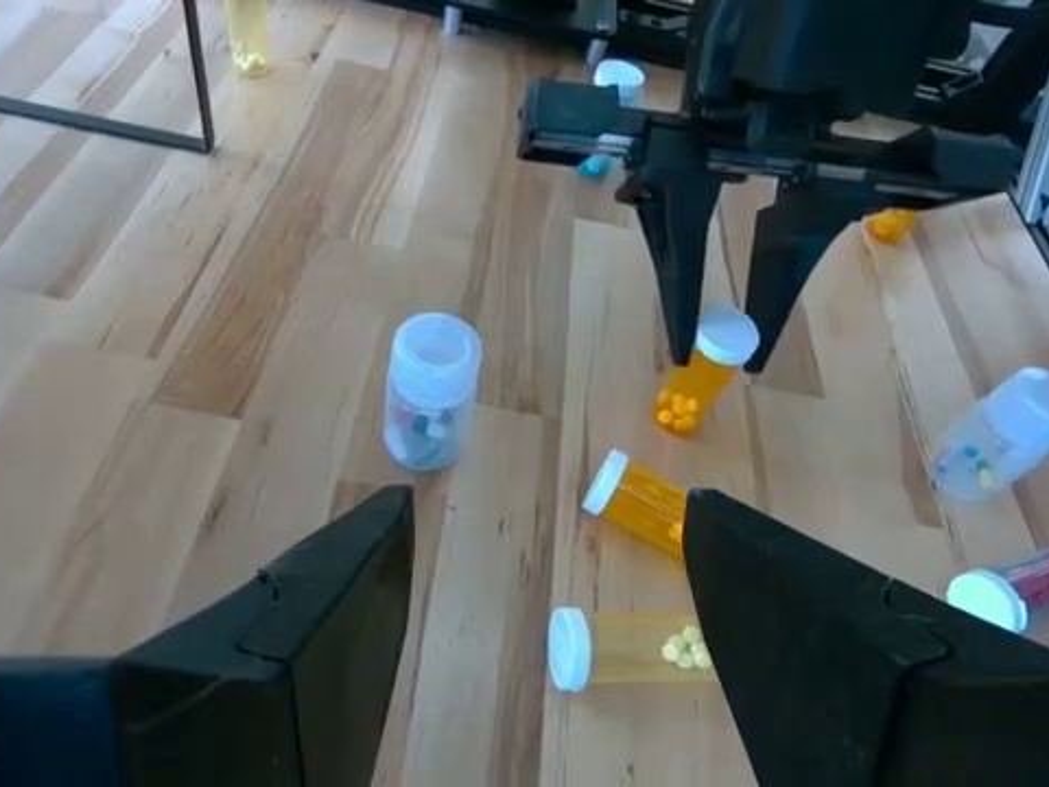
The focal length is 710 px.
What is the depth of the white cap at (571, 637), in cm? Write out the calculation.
Actual span ≈ 2.7 cm
Edges: (571, 608), (571, 691)
Apparent span = 691 - 608 = 83 px
Distance = focal length · actual span / apparent span = 710 · 2.7 / 83 = 23.1 cm
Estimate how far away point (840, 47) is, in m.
0.232
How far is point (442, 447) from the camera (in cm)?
27.8
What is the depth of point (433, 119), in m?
0.436
